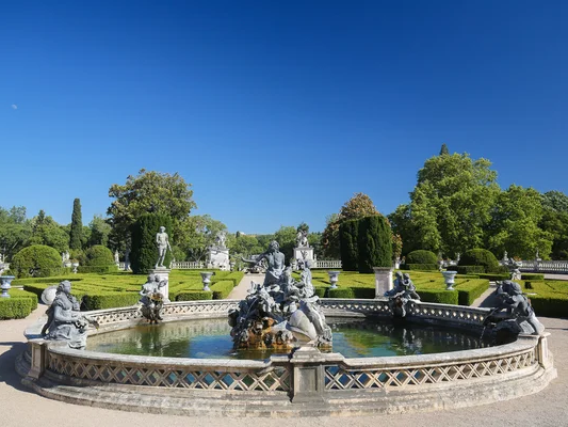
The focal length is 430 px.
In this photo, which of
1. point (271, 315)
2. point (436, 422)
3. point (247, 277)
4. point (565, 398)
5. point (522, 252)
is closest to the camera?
point (436, 422)

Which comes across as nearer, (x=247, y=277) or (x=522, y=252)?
(x=247, y=277)

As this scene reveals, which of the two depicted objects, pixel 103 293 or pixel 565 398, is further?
pixel 103 293

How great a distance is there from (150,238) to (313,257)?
889 inches

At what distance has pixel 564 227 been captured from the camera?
201 feet

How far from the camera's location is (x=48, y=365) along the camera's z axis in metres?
8.52

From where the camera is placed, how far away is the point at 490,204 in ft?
172

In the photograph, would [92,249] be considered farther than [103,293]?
Yes

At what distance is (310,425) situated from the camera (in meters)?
6.38

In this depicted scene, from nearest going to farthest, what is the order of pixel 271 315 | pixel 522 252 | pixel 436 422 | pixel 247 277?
1. pixel 436 422
2. pixel 271 315
3. pixel 247 277
4. pixel 522 252

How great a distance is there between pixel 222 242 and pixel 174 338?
41.0m

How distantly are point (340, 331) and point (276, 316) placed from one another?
349 centimetres

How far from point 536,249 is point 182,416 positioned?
53.5 meters

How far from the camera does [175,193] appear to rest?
2252 inches

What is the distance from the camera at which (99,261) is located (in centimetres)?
4859

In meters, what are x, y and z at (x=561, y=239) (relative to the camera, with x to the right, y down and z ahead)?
(39.07, 3.70, 61.63)

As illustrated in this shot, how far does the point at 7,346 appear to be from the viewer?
12439 millimetres

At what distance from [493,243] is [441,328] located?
39.3m

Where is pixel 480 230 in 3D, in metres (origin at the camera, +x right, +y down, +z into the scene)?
(23.39, 1.98, 51.95)

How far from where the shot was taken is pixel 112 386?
7441mm

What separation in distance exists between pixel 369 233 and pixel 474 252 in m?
10.00

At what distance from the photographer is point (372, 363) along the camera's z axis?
715 centimetres

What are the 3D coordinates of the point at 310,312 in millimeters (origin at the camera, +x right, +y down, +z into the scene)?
(594, 2212, 9671)
